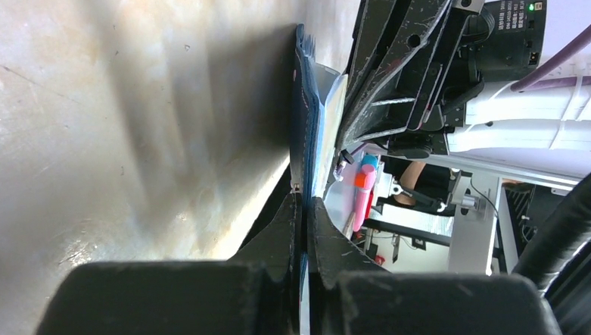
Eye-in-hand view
What's the camera's distance to the point at (122, 71) in inches? Use a full sentence.
In this image, the depth of the point at (122, 71) is roughly 3.9 in.
Compute the depth of the point at (294, 49) in camera coordinates. Measure in inches. Use a full sentence.
Relative to the camera, the point at (294, 49) sits at a depth of 9.4 in.
Where along the depth axis is the point at (107, 71), counting from the camera in inches? Use a full sentence.
The distance between the lens and the point at (107, 71) is 3.7 in.
